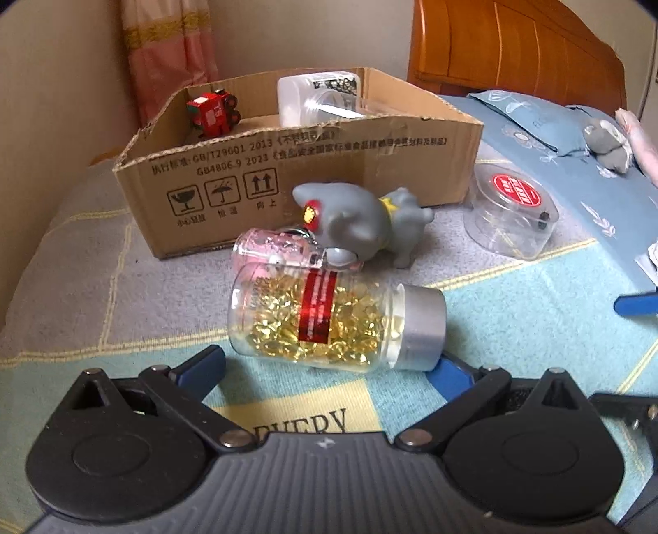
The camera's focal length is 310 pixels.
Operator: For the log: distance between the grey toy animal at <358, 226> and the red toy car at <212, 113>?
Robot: 24.2 cm
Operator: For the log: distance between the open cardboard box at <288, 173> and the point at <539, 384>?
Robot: 16.6 cm
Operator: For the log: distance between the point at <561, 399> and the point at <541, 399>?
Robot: 1.3 cm
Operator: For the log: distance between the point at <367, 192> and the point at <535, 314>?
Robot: 13.7 cm
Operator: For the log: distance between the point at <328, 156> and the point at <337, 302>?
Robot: 9.7 cm
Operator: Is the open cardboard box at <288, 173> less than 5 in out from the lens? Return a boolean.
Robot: False
